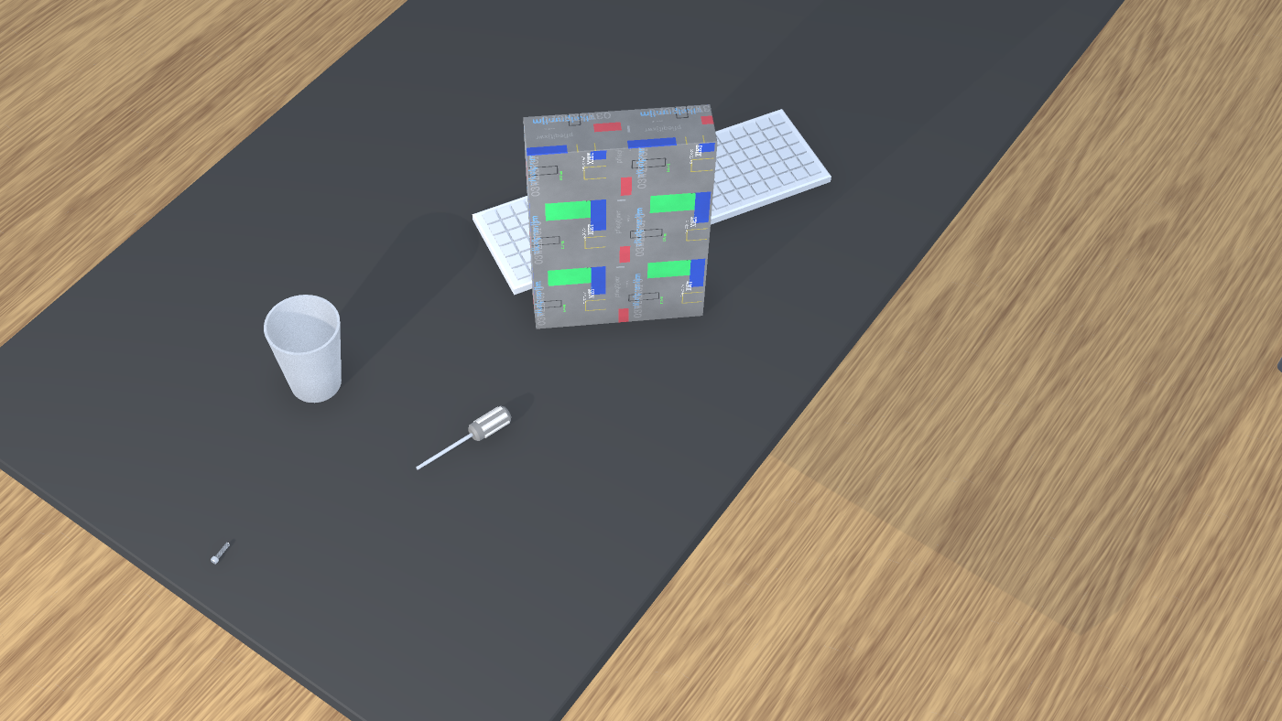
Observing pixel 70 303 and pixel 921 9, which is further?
pixel 921 9

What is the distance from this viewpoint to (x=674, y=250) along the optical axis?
6.025 ft

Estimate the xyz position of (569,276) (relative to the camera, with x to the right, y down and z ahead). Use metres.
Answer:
(-0.081, -0.095, 1.853)

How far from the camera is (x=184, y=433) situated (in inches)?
72.07

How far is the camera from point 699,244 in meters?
1.834

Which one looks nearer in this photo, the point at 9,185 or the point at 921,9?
the point at 921,9

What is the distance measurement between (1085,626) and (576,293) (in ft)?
3.572

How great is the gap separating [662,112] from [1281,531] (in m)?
1.433

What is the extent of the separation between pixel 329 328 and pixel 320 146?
35.3 centimetres

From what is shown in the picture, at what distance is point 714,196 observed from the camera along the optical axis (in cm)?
203.2

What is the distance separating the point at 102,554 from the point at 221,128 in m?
0.911

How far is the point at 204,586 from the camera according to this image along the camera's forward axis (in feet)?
5.639

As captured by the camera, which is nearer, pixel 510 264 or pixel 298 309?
pixel 298 309

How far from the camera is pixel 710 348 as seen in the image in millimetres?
1915

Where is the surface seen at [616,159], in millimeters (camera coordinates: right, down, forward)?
(-25, -209, 1705)

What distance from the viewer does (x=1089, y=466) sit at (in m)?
2.669

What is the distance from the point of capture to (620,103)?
7.037 ft
